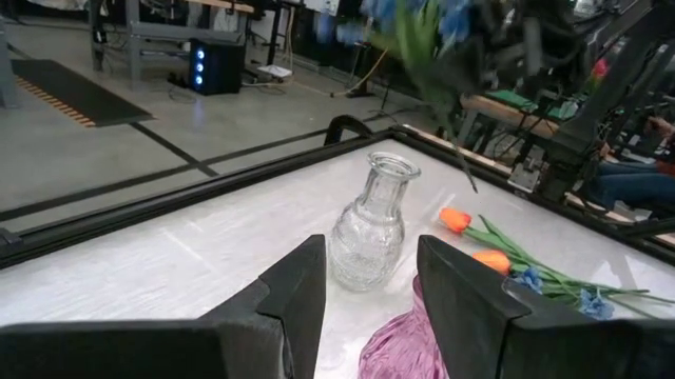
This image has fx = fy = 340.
TCP correction for the pink vase near [406, 342] (metres) ... right 0.031, down 0.108
forward distance from the jaw tips along the gripper's pointing direction to the pink vase near [406, 342] (metres) ... 0.074
